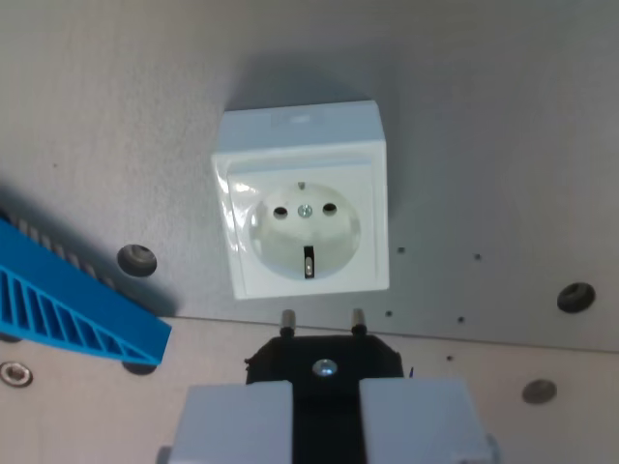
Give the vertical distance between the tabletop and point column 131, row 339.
31 mm.
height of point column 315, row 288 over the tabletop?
52 mm.
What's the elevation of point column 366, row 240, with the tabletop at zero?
52 mm.
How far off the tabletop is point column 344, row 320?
0 mm.
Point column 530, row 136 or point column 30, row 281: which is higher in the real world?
Point column 30, row 281.
